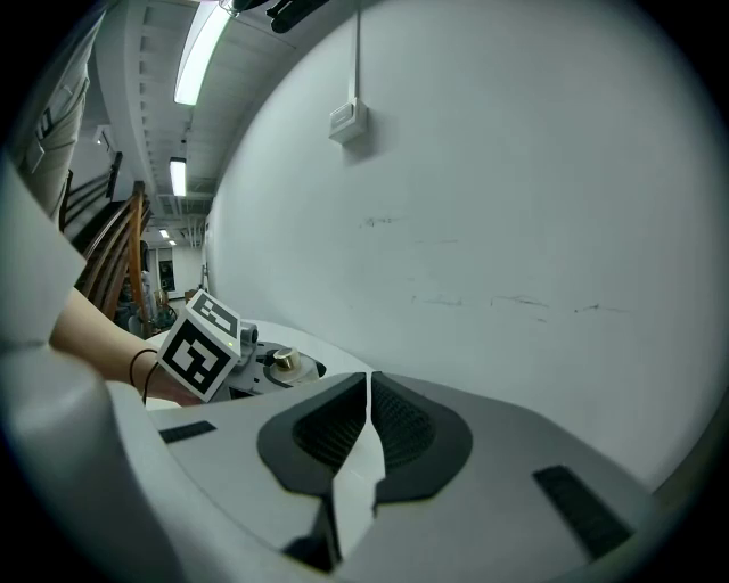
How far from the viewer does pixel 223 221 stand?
4.488 ft

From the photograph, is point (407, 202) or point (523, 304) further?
point (407, 202)

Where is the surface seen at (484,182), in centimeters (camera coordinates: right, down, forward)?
(17.6, -15.9, 20.2)

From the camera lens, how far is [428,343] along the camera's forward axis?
297mm

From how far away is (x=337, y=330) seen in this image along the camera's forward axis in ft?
1.467

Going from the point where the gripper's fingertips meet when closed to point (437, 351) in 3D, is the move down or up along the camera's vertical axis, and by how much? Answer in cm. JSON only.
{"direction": "down", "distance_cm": 5.8}

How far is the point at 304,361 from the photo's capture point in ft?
0.686

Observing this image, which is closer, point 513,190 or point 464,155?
point 513,190

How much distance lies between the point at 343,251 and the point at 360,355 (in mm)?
258

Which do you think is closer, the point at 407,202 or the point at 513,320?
the point at 513,320

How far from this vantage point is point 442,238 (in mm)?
259

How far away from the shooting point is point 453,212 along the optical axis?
0.788 ft

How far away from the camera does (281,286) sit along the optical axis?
2.049 feet

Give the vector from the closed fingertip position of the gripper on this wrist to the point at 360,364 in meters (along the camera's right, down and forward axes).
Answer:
(-0.006, 0.122, 0.274)

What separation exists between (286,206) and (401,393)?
0.650m

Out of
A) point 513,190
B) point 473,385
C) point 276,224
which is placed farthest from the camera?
point 276,224

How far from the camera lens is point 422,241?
0.282 m

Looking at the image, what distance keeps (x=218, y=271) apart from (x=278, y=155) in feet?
6.455

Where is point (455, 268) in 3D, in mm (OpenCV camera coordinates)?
(140, -34, 254)

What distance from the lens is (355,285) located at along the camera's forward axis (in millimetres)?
387

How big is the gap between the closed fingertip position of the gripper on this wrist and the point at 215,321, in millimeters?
134

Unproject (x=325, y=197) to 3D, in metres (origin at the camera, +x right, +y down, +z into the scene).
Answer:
(-0.108, -0.243, 0.415)

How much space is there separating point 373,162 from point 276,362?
1.306ft

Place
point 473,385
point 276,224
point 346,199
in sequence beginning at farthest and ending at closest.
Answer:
point 276,224 → point 346,199 → point 473,385

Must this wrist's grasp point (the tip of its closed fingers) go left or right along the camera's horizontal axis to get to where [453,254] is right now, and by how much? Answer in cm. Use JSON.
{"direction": "right", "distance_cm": 14.5}

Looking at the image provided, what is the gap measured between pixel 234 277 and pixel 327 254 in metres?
1.203

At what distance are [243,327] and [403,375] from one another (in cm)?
30.9
